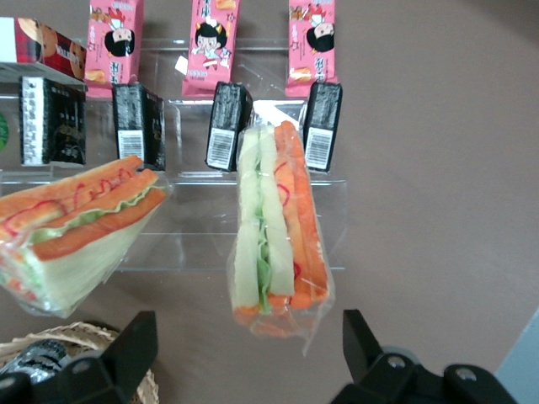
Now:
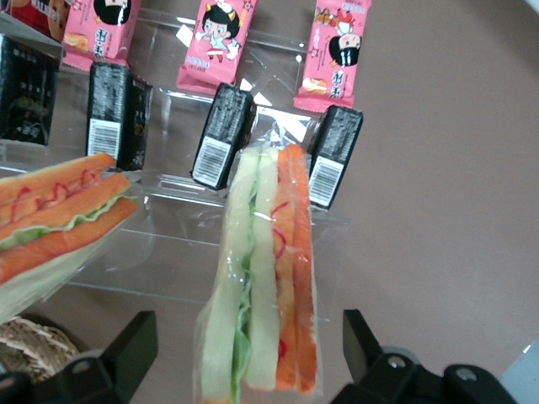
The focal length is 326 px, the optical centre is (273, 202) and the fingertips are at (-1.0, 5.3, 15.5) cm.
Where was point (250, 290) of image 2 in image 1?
[264, 229]
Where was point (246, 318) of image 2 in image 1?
[265, 250]
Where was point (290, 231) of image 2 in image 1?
[291, 183]
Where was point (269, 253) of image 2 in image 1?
[277, 202]
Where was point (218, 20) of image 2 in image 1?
[208, 35]
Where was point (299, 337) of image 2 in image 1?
[309, 258]
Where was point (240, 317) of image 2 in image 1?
[260, 249]
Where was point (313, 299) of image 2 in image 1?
[318, 231]
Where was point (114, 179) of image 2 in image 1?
[144, 173]
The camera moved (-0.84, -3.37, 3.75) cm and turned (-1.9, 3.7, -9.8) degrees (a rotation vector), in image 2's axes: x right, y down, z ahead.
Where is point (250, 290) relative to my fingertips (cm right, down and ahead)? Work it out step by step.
In image 1: (264, 229)
Lens distortion: small
Without the rotation = (264, 229) rotated by (1.9, -3.7, 9.8) degrees = (239, 215)
Shift in y = 215 − 290 = -75 px
Pixels from centre = 215 − 202 = 13 px
Depth = (focal length × move down − pixels from centre × move ahead) / shift = (326 × (-3.37) − 13 × 3.75) / (-75) = (-1098.62 − 48.75) / (-75) = -1147.37 / (-75) = 15.3 cm
Right of the camera = (x − centre x) × depth / focal length = (250 − 273) × 15.3 / 326 = -1.1 cm
Down from the camera = (y − centre y) × depth / focal length = (290 − 202) × 15.3 / 326 = 4.1 cm
From the fingertips = (right, down, depth) − fingertips = (-1.1, 4.1, 15.3) − (-1.0, 5.3, 15.5) = (-0.1, -1.2, -0.2) cm
Between the fingers? maybe
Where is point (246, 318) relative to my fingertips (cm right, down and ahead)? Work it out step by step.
In image 1: (265, 250)
Lens distortion: small
Without the rotation = (265, 250) rotated by (1.9, -3.7, 9.8) degrees = (237, 235)
Shift in y = 235 − 318 = -83 px
Pixels from centre = 235 − 202 = 33 px
Depth = (focal length × move down − pixels from centre × move ahead) / shift = (326 × (-3.37) − 33 × 3.75) / (-83) = (-1098.62 − 123.75) / (-83) = -1222.37 / (-83) = 14.7 cm
Right of the camera = (x − centre x) × depth / focal length = (246 − 273) × 14.7 / 326 = -1.2 cm
Down from the camera = (y − centre y) × depth / focal length = (318 − 202) × 14.7 / 326 = 5.2 cm
From the fingertips = (right, down, depth) − fingertips = (-1.2, 5.2, 14.7) − (-1.0, 5.3, 15.5) = (-0.2, -0.1, -0.8) cm
Between the fingers? yes
